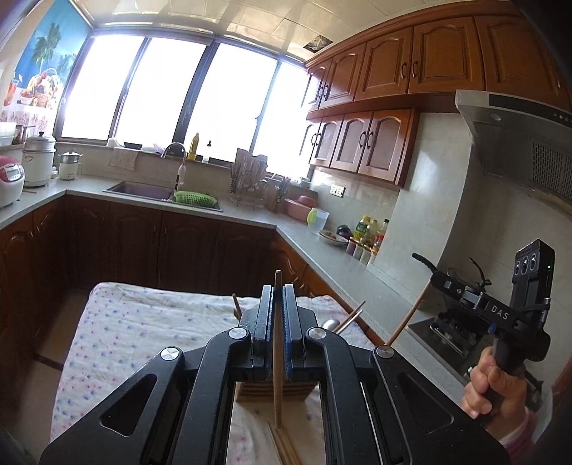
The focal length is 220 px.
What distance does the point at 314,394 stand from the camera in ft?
1.202

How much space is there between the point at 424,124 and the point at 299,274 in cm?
100.2

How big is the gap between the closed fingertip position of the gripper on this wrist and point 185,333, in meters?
0.416

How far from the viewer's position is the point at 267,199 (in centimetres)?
177.2

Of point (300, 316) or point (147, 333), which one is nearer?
point (300, 316)

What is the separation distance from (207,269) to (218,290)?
185mm

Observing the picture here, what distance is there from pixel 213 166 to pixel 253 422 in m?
1.712

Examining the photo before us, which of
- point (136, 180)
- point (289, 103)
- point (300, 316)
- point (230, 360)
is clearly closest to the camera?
point (230, 360)

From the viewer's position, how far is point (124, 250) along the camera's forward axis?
1.130 meters

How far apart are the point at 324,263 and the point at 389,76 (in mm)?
1035

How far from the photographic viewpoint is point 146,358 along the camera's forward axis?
1.080ft

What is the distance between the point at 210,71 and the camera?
1526mm

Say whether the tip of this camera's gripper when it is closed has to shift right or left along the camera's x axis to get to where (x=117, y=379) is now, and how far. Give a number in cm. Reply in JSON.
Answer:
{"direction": "left", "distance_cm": 28.1}

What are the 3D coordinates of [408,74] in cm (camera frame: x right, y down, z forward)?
(63.4, -76.2, 69.4)

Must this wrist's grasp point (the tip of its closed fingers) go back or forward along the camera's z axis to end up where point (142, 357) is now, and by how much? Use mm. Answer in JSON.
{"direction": "forward", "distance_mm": 197}

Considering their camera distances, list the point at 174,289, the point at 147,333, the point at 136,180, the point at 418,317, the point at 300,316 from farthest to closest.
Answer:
the point at 136,180 → the point at 174,289 → the point at 418,317 → the point at 147,333 → the point at 300,316

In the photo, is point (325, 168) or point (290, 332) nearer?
point (290, 332)

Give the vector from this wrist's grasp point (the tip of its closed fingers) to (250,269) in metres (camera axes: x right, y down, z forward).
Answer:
(-0.170, 0.197, 1.349)

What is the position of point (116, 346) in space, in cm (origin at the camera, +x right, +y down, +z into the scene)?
(-32.2, 22.5, 31.8)

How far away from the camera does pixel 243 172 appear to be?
1.586m

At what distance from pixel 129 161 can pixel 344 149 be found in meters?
1.603

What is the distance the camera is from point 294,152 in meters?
2.004

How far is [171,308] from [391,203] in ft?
4.286

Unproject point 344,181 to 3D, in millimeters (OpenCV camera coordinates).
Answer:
(566, -435, 1719)

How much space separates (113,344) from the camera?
319 mm

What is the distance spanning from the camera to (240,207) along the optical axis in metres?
1.591

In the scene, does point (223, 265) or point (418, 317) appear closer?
point (418, 317)
